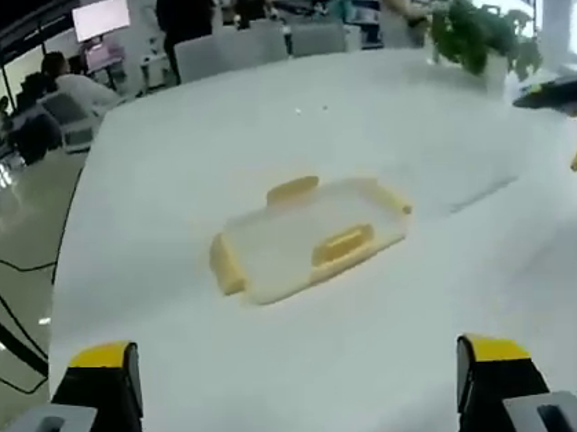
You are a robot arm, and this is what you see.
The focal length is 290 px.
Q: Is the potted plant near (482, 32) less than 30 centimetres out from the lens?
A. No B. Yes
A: A
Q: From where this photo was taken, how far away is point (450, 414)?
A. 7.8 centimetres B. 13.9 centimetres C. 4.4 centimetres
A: B
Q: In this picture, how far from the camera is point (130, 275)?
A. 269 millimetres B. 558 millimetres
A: A
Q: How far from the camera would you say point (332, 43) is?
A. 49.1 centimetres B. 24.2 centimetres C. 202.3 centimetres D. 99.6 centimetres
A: C
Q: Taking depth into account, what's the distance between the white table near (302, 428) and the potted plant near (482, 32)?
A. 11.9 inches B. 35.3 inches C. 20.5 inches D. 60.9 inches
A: B
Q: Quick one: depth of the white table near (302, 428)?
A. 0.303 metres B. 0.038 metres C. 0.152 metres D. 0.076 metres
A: C
